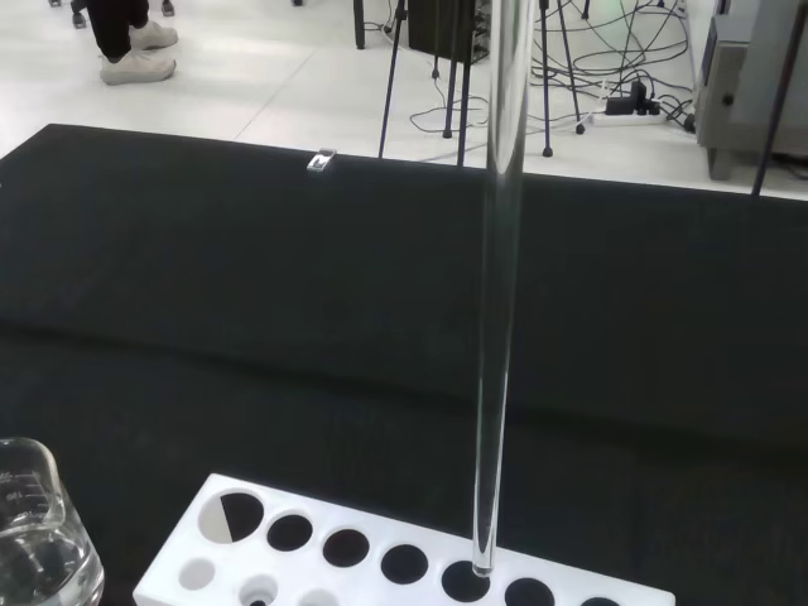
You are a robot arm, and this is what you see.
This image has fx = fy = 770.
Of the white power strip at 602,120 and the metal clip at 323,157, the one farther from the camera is the white power strip.
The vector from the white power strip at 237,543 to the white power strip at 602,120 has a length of 233 cm.
